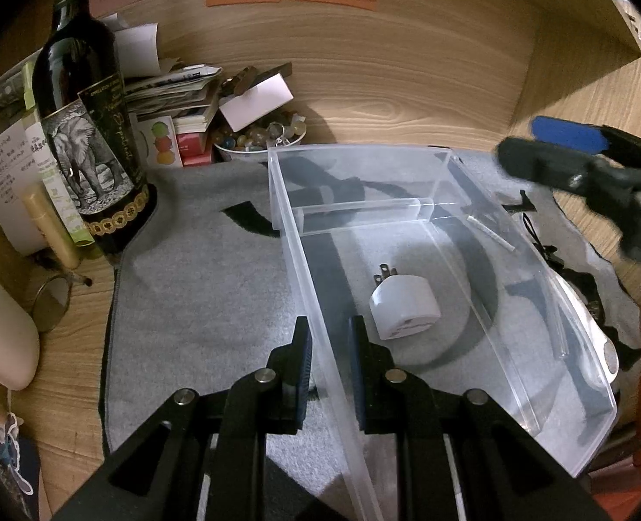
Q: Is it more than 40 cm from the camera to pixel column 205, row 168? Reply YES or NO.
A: NO.
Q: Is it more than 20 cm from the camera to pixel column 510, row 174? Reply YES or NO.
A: NO.
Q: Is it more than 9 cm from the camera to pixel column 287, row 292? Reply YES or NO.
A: YES.
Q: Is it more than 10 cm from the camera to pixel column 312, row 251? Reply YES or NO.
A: YES.
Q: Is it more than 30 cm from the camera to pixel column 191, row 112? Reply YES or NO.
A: NO.
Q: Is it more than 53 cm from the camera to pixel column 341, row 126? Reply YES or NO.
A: NO.
